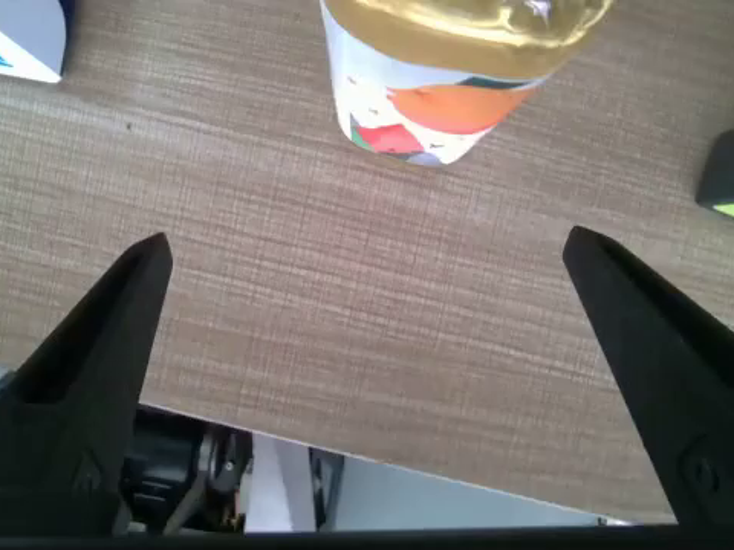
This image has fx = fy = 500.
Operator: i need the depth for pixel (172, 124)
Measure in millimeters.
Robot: 233
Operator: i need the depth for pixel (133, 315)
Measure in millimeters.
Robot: 95
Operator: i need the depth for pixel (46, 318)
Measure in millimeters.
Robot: 237
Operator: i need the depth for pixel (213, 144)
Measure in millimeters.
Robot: 234
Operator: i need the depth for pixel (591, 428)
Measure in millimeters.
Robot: 249
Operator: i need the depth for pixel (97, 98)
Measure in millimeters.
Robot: 232
